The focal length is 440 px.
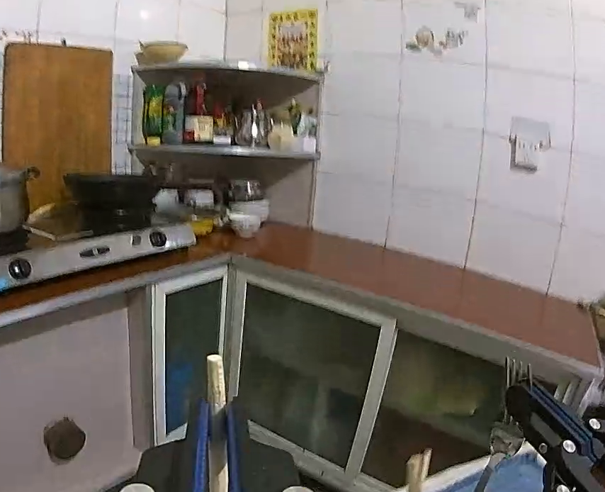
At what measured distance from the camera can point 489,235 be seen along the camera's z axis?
1.464 metres

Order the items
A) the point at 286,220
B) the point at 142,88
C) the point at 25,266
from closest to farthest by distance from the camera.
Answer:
the point at 25,266
the point at 142,88
the point at 286,220

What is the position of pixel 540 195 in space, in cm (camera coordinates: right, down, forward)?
(82.4, -19.5, 134.4)

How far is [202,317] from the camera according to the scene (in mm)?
1289

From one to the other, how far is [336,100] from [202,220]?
0.729 metres

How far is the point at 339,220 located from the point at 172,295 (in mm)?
828

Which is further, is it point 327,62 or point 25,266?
point 327,62

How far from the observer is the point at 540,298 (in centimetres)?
129.4

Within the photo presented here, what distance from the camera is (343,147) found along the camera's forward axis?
1.710 metres

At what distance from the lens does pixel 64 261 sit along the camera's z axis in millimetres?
907

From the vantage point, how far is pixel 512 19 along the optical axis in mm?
1274

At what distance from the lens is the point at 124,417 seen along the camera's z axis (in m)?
1.166

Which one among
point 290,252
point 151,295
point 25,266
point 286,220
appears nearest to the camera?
point 25,266

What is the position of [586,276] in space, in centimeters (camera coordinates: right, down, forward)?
(99.3, 6.2, 127.9)

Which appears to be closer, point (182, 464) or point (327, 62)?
point (182, 464)

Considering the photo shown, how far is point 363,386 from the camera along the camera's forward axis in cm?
116.2

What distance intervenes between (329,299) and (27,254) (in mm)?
764

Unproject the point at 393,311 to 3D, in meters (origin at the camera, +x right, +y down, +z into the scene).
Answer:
(0.229, 0.156, 1.069)

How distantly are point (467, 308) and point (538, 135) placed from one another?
0.699m

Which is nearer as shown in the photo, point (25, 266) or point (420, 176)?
point (25, 266)

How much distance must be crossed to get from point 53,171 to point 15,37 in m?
0.495

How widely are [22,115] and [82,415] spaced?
3.151ft

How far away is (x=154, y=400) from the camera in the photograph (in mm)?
1165
